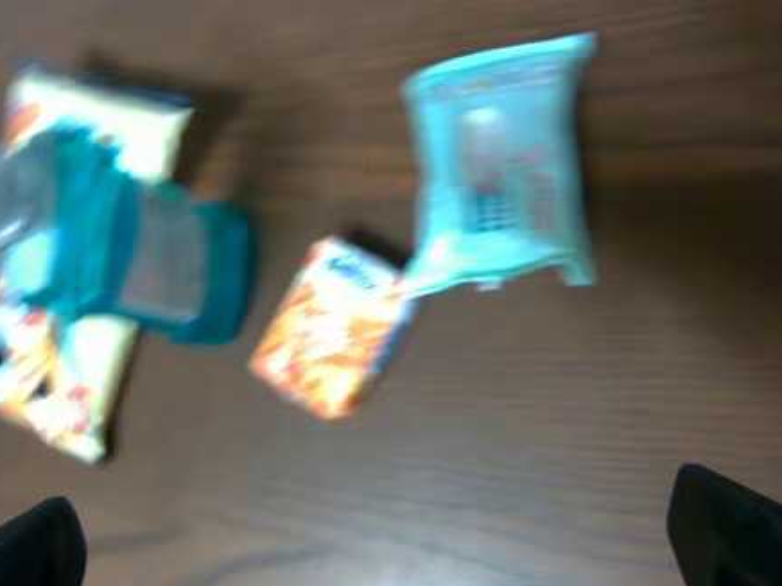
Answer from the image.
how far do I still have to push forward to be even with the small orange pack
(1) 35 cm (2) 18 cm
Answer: 2
